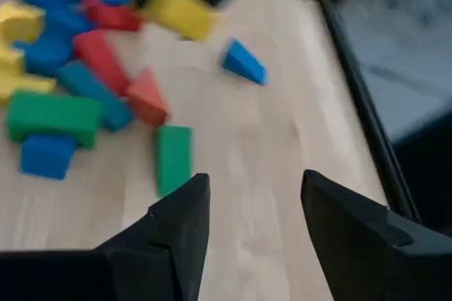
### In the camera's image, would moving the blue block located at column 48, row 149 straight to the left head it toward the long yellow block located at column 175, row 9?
no

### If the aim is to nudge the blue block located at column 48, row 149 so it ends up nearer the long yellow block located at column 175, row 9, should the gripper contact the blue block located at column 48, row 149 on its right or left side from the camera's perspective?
left

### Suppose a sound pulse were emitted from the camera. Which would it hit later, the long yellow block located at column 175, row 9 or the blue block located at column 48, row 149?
the blue block

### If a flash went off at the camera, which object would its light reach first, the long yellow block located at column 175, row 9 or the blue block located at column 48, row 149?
the long yellow block

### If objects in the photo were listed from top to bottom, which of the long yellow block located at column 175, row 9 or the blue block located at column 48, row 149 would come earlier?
the long yellow block

